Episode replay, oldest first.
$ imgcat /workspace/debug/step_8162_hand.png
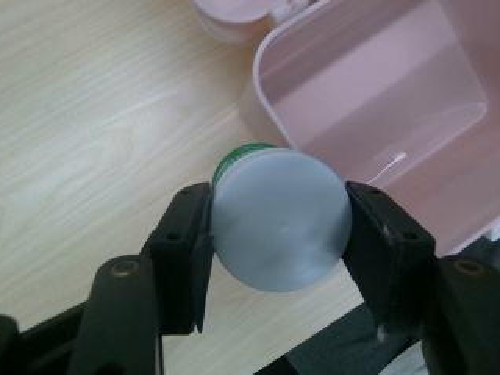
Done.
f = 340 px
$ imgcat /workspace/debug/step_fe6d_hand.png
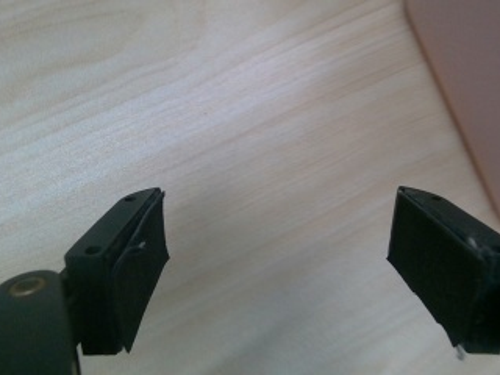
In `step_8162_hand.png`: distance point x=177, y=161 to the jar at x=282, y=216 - 21.2 cm.
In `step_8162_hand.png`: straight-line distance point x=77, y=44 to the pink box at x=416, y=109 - 29.9 cm.
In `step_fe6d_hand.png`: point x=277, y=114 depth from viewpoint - 14.9 cm.
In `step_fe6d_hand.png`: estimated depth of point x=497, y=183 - 16.3 cm.
